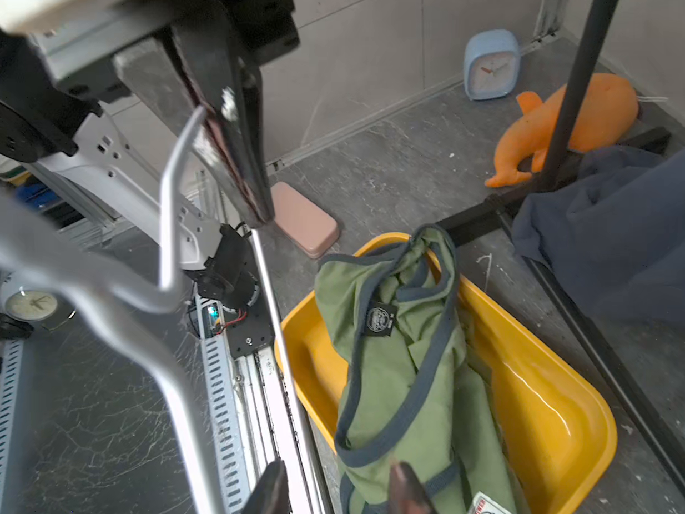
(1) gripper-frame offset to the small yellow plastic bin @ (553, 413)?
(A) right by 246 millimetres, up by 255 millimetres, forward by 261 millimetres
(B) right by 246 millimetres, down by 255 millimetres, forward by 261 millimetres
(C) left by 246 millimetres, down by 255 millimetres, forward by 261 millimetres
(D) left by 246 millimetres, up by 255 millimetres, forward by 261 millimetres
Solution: (B)
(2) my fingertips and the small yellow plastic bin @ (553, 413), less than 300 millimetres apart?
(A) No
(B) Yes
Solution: (A)
